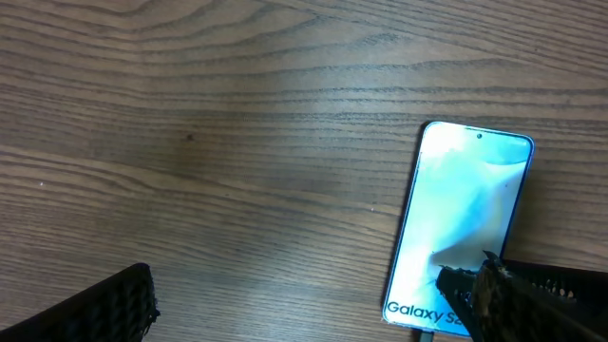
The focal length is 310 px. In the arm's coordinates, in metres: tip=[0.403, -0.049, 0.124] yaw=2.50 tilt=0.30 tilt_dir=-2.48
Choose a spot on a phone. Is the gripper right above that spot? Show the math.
Phone: pixel (458, 223)
Going straight down, the gripper lands at: (288, 188)
Offset right in the image ≈ 0.126 m
Offset up in the image ≈ -0.026 m
Image right, in the arm's axes = (cos(yaw), sin(yaw)) = (cos(2.50), sin(2.50)) = (-0.801, 0.598)
Image up, in the arm's axes = (-sin(yaw), cos(yaw)) = (-0.598, -0.801)
Move = offset right · image right + offset up · image up = 0.126 · (-0.801, 0.598) + (-0.026) · (-0.598, -0.801) = (-0.085, 0.096) m
Target = tip + move = (0.403, -0.049) + (-0.085, 0.096) = (0.318, 0.047) m
Length of the move = √((-0.085)² + 0.096²) = 0.128 m
Lined up (within 0.02 m)? 0.128 ≥ 0.02, so no
